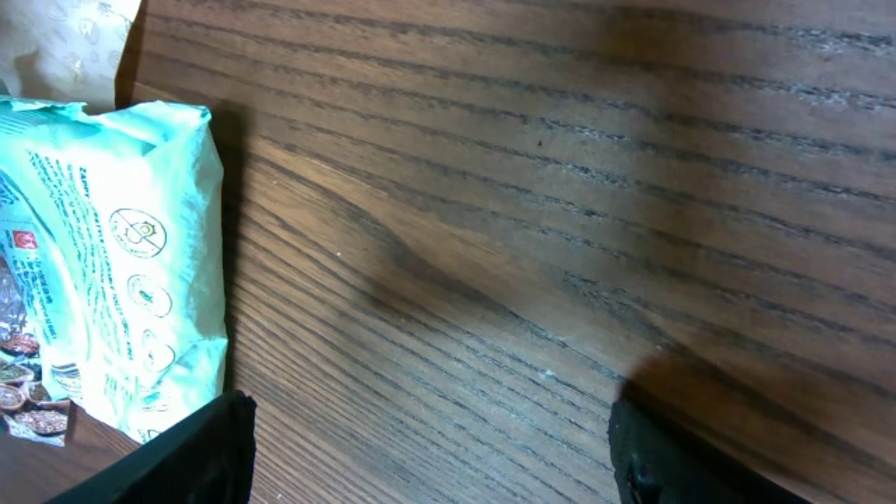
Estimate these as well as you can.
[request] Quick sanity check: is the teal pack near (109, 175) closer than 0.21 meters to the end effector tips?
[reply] yes
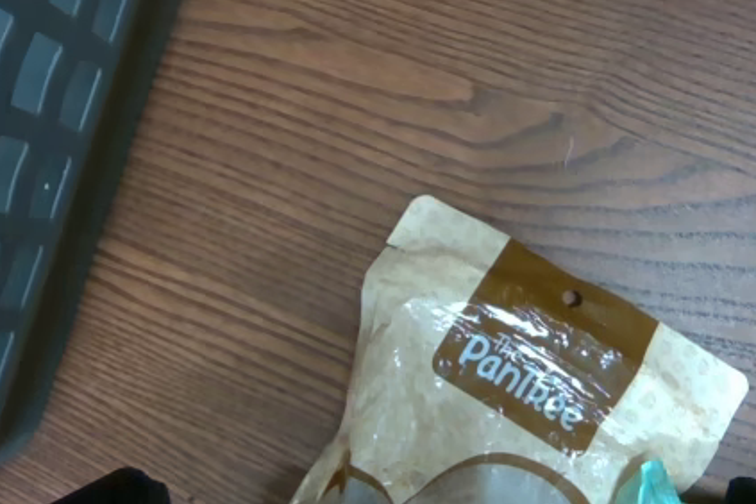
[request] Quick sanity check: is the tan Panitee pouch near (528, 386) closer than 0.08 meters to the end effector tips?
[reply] no
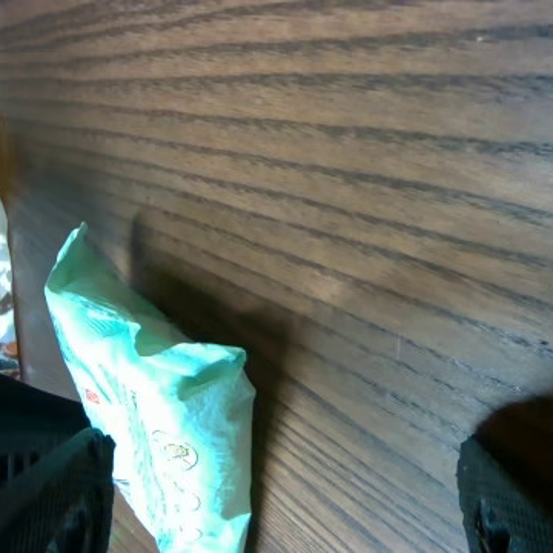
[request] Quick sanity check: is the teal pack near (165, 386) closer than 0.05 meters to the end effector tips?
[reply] yes
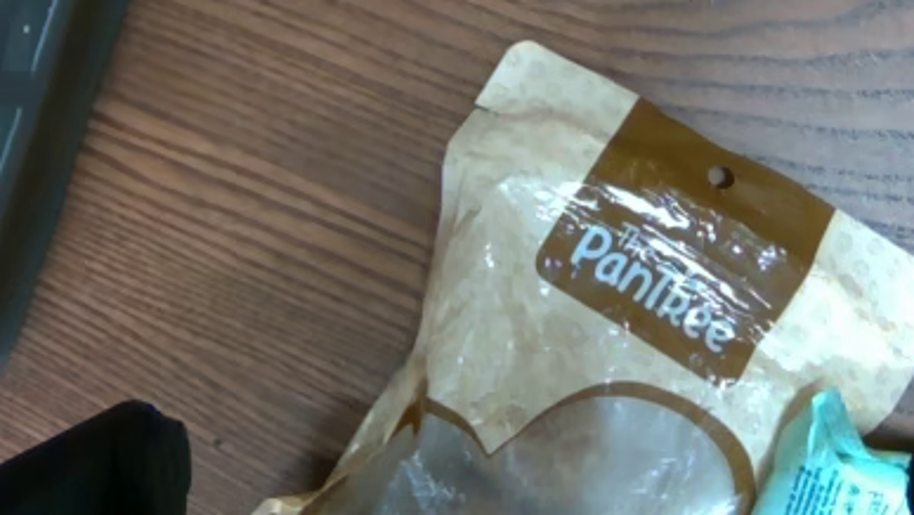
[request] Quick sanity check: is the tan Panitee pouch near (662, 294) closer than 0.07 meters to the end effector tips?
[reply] no
